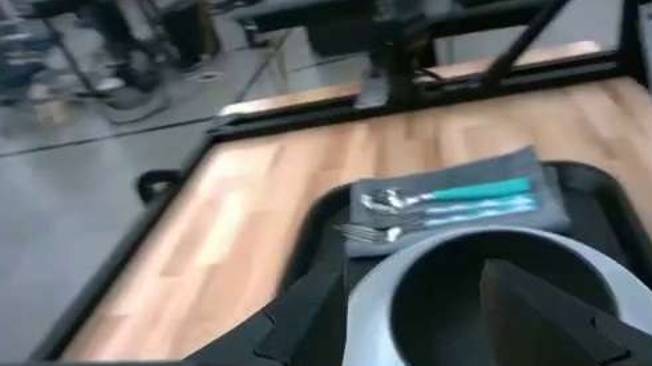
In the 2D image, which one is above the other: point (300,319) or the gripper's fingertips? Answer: the gripper's fingertips
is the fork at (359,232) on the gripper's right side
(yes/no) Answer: no
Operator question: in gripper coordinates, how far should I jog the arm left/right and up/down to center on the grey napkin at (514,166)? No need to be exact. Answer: right by 15 cm, down by 8 cm
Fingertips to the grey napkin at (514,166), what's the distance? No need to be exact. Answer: roughly 43 cm
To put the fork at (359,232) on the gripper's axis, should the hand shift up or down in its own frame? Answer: down
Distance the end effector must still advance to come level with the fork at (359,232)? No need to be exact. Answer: roughly 36 cm
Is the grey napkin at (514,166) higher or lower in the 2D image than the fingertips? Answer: higher
